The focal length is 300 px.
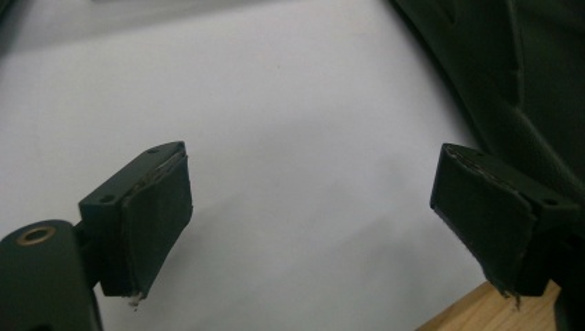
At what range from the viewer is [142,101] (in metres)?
0.14

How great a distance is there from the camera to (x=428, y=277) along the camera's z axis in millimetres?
108

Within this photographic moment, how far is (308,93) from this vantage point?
0.16m

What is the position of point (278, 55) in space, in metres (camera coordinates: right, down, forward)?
(-0.008, -0.063, 0.172)

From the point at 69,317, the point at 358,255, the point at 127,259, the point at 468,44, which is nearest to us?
the point at 69,317

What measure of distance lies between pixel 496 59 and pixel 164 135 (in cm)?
15.1

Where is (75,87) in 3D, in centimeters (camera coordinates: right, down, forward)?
(-10.8, -3.9, 14.8)

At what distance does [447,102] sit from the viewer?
16.0 centimetres

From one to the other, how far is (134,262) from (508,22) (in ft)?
0.52

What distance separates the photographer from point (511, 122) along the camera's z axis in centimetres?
12.6

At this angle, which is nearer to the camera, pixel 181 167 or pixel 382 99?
pixel 181 167

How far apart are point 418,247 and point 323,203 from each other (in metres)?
0.04

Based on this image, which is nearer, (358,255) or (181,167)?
(181,167)

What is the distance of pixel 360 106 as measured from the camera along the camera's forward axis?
15.4 centimetres

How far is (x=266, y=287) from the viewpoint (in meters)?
0.10

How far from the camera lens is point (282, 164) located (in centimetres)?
13.0

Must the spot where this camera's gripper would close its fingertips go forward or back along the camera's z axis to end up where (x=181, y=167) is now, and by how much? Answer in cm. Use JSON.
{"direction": "back", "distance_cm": 2.1}

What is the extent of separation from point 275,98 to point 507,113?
0.10 m

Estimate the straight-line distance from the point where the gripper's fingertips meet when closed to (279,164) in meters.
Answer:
0.02

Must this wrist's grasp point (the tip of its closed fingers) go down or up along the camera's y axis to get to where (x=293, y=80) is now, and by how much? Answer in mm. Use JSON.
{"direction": "up", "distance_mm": 48}

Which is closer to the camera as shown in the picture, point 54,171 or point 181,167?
point 181,167

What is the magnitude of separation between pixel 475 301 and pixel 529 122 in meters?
0.08

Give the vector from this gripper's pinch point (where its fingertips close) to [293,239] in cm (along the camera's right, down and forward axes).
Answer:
(-1.0, 2.6, 0.1)

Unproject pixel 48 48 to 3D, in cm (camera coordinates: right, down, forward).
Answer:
(-13.3, -6.4, 16.2)

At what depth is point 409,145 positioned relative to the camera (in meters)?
0.14

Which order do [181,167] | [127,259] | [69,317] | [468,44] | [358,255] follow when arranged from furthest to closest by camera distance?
[468,44] → [358,255] → [181,167] → [127,259] → [69,317]
